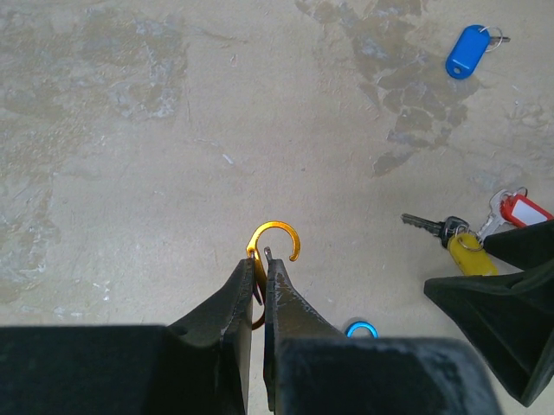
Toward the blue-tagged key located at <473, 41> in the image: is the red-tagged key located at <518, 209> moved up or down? Up.
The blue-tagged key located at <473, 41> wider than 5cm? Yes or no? No.
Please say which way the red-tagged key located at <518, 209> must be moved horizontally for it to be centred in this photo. Left.
